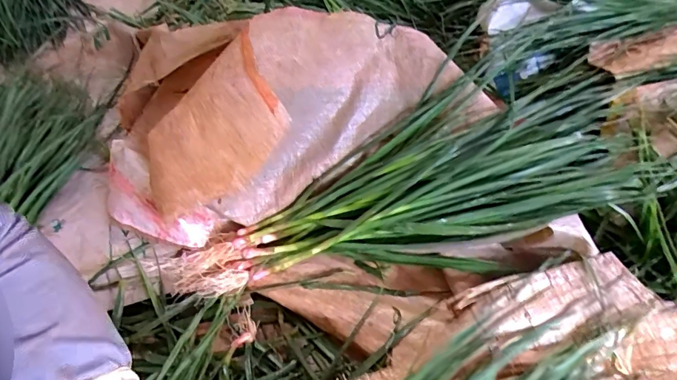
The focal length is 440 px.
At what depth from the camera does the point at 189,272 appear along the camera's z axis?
61.9 centimetres

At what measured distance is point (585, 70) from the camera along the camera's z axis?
814mm

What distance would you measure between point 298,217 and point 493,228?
0.273m

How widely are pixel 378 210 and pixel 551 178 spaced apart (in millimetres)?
244

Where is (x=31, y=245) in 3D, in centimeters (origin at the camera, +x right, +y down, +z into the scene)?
(-20.5, 3.7, 29.4)

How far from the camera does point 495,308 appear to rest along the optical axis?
0.563 m

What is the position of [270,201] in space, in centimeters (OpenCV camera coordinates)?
(-10.2, 1.7, 66.4)

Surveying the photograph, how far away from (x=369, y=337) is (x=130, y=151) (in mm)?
428

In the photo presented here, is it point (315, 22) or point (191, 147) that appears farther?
point (315, 22)

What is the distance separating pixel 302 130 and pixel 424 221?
0.222 metres

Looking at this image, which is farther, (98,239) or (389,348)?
(98,239)

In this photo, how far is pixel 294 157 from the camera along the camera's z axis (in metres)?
0.668

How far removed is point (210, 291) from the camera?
1.968 feet

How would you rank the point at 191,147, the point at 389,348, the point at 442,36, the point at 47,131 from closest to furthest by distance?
the point at 191,147 → the point at 389,348 → the point at 47,131 → the point at 442,36

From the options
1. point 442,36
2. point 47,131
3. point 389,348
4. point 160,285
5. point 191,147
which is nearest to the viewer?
point 191,147

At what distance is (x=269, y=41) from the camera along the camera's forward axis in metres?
0.548

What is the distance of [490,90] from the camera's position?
2.987ft

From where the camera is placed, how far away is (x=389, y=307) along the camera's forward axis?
1.973 feet

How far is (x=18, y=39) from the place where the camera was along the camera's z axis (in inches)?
38.12

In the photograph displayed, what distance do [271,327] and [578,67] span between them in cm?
70.8

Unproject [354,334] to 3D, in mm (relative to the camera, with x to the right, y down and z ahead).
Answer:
(21, 189, 574)

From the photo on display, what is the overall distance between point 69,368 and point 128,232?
403 mm

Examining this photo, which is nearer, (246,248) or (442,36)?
(246,248)
